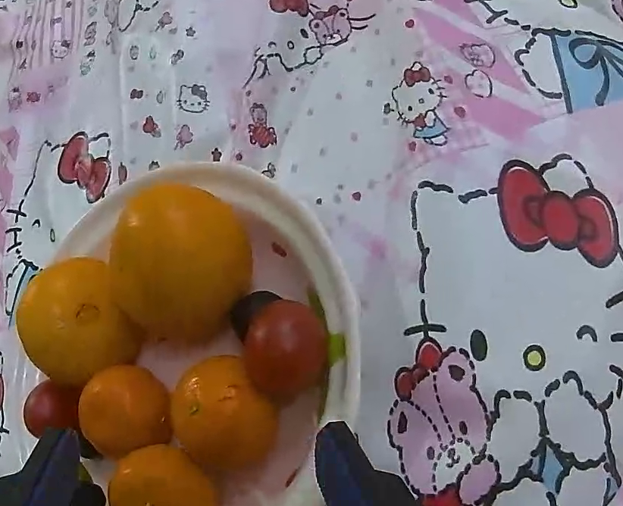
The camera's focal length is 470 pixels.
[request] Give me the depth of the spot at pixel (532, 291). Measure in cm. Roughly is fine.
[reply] approx. 14 centimetres
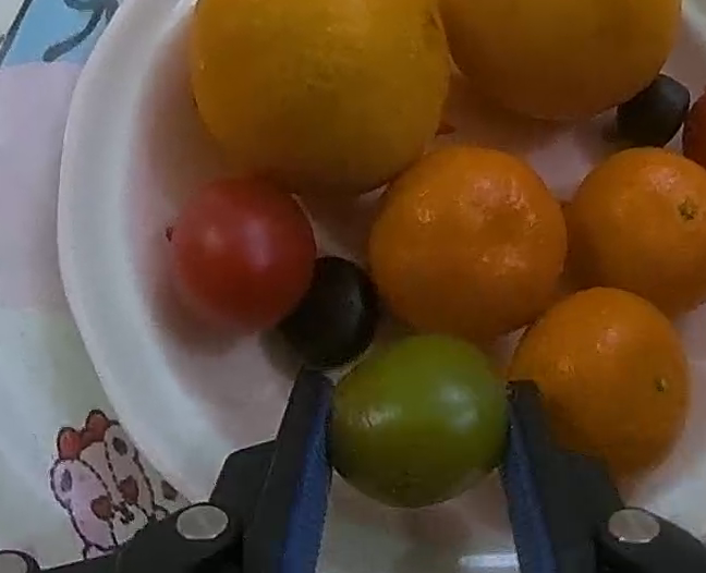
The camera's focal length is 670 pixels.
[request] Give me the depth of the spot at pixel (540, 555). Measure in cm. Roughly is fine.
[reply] approx. 8 centimetres
